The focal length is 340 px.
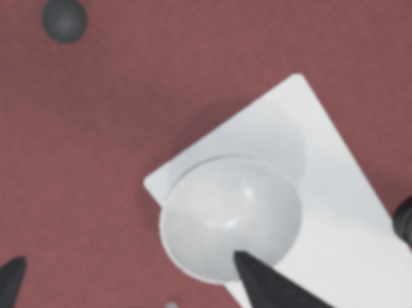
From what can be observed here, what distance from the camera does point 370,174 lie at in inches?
22.53

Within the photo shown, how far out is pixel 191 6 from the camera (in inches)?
17.30

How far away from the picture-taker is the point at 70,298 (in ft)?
1.75

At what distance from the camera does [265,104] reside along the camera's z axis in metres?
0.50

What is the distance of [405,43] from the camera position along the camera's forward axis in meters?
0.52

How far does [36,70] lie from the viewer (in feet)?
1.36

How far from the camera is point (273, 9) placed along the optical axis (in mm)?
465

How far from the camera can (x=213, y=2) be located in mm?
445

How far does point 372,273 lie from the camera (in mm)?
629
